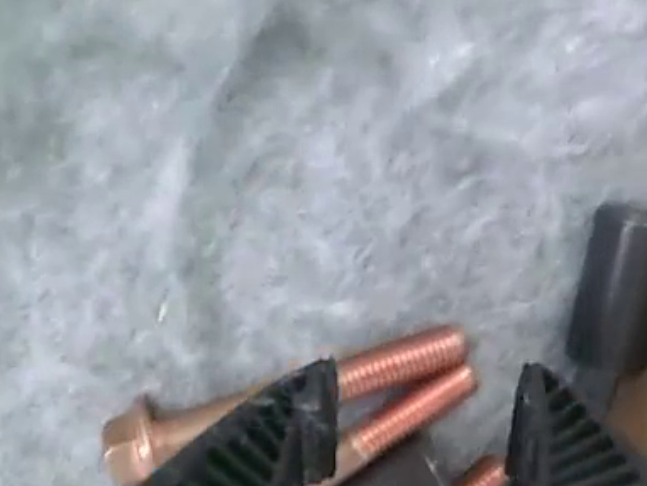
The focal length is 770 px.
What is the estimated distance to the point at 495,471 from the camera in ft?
0.573

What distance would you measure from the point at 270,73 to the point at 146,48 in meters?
0.024

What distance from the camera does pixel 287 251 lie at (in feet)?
0.538

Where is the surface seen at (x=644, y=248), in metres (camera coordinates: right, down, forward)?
(0.069, 0.001, 0.159)

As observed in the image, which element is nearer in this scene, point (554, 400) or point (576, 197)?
point (554, 400)

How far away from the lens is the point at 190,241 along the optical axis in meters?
0.161

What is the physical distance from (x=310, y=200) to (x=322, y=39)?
3.3cm

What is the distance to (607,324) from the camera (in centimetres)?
16.3

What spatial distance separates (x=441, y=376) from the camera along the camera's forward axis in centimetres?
16.7

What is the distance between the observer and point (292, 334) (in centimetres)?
16.8

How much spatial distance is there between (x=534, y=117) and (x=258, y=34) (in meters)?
0.062

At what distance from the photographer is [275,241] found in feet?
0.535

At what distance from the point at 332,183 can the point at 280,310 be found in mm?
30

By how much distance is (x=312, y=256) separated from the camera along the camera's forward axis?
16.5 cm

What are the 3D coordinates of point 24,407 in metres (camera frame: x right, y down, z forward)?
(-0.061, 0.034, 0.164)

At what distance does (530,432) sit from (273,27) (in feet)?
0.301

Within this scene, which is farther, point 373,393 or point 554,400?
point 373,393

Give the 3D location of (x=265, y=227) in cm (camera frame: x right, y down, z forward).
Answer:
(-1.2, -0.3, 16.2)

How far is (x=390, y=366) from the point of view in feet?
0.532

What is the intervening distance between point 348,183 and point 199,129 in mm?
32
